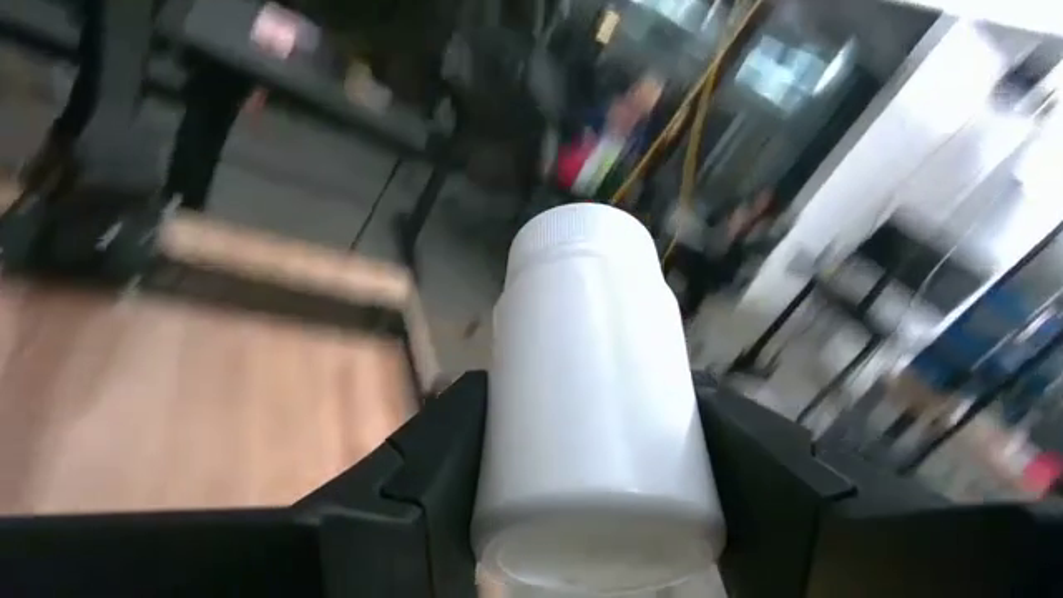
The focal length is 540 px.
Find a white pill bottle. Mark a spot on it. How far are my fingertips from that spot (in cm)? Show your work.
Where the fingertips would meet: pixel (593, 391), depth ≈ 10.9 cm
White pill bottle: pixel (595, 515), depth ≈ 7.0 cm
Ahead = object depth − fingertip depth = 7.0 − 10.9 = -3.9 cm
Right of the fingertips ≈ -0.4 cm
Down from the fingertips ≈ 0.9 cm
Distance = √(ahead² + right² + down²) = √((-3.9)² + (-0.4)² + 0.9²) = 4.0 cm
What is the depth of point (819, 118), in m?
3.818
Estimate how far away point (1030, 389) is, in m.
2.533
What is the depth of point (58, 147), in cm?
48.2
